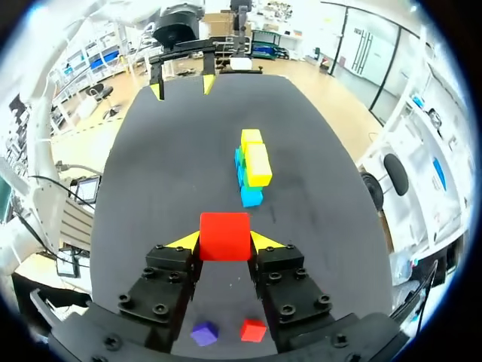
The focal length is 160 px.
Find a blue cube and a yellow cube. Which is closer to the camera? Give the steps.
Blue cube: at (251, 199), depth ≈ 26.5 cm
Yellow cube: at (258, 169), depth ≈ 22.3 cm
Depths: 22.3 < 26.5
Answer: yellow cube
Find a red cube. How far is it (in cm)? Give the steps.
Pixel: (224, 234)
Edge pixels: (199, 237), (250, 237)
Size in pixels = 250 - 199 = 51 px
Physical size ≈ 3.0 cm
Distance from the camera = focal length · physical size / size in pixels = 160 · 3.0 / 51 = 9.4 cm
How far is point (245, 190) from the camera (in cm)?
26.6
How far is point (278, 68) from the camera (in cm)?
272.0
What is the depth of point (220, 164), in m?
0.334
